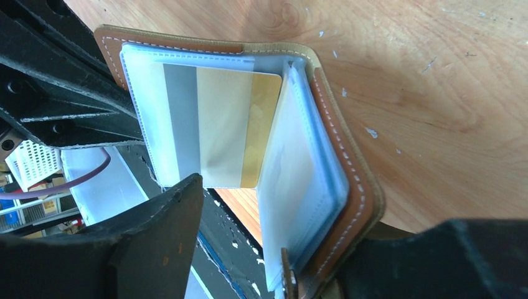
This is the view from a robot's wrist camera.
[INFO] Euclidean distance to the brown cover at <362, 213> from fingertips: 0.09 meters
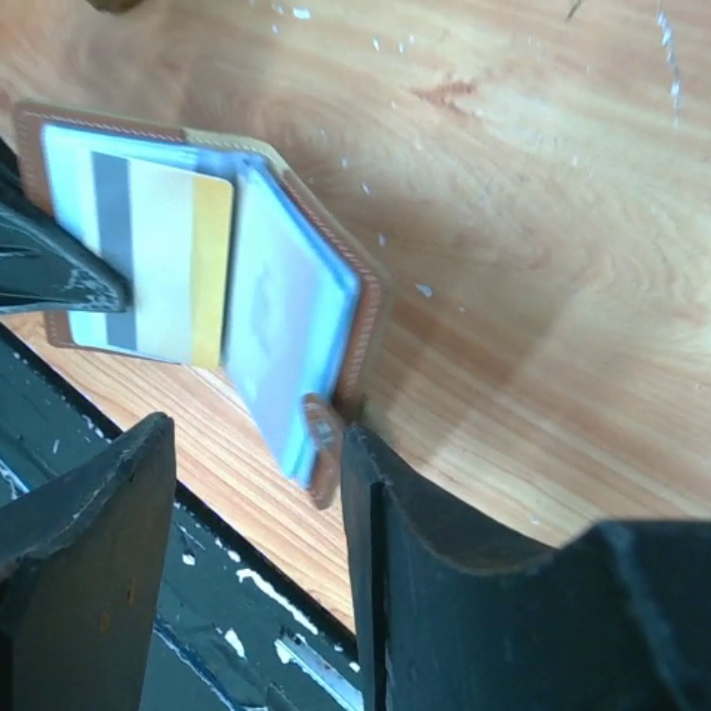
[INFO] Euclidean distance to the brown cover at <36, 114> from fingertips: 0.13 meters
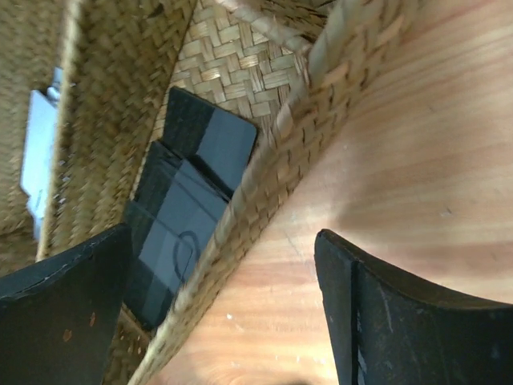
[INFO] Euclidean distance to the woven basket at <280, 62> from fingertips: 0.08 meters
